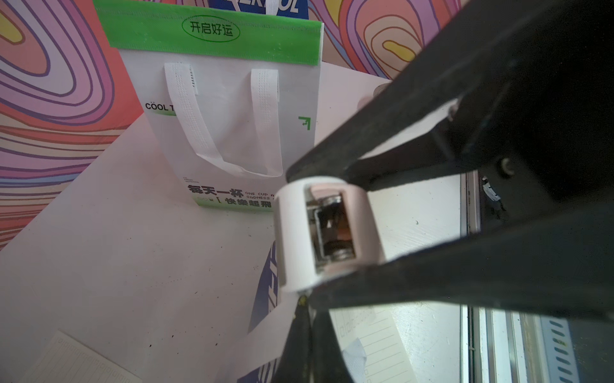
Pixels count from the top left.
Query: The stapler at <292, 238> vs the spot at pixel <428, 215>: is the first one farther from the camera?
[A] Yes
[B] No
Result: B
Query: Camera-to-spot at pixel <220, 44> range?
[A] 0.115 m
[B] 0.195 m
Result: B
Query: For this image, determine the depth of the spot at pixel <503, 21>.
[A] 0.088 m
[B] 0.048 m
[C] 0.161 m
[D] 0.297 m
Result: B
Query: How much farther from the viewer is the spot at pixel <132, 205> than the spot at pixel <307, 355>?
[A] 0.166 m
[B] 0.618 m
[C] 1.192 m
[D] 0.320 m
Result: D
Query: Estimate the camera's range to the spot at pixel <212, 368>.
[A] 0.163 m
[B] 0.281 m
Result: B
